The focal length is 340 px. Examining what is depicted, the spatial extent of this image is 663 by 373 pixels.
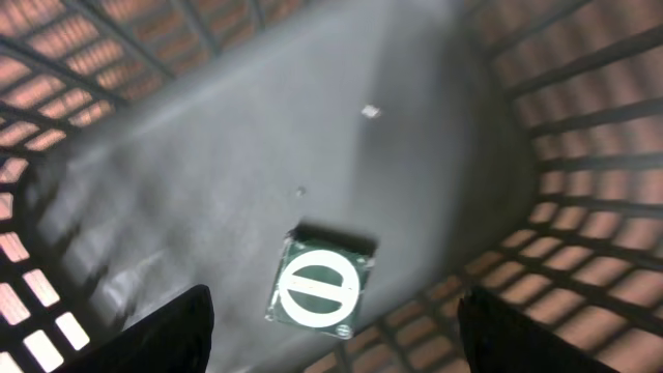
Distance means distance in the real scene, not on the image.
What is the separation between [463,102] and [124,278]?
0.30 metres

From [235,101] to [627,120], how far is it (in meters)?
0.25

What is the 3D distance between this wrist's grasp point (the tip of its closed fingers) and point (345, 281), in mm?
152

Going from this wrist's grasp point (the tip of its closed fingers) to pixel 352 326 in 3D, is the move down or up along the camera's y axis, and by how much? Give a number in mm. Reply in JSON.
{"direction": "down", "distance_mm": 70}

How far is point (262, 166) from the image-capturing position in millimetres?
258

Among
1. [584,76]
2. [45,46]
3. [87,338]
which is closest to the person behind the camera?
[45,46]

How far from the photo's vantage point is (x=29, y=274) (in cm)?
21.6

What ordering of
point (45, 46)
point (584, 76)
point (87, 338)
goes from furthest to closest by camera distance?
point (87, 338)
point (584, 76)
point (45, 46)

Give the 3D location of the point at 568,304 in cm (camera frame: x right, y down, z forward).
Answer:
(13.2, 6.6, 18.7)

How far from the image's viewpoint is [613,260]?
19.4cm

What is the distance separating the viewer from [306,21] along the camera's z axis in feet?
0.82

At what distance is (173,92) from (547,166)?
0.29 meters

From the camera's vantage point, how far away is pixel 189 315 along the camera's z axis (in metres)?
0.08

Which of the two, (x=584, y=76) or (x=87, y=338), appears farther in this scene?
(x=87, y=338)

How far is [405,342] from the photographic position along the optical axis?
9.00 inches

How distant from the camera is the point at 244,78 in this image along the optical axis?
25.2 cm

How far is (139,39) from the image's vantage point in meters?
0.18

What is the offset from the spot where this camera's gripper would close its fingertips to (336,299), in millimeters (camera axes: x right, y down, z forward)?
(2, 48, 148)

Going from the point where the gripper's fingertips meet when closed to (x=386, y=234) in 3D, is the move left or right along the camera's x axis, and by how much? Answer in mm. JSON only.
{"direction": "right", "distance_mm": 43}

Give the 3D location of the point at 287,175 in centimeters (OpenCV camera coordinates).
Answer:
(-3.6, -0.9, 26.0)

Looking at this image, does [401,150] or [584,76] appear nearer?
[584,76]

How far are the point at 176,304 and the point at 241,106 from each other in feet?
0.65

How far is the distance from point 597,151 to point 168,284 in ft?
1.04

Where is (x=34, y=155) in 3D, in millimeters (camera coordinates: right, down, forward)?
(-202, -21, 225)

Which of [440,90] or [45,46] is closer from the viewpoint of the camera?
[45,46]

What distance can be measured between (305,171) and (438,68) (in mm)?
136

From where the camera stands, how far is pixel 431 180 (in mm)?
272
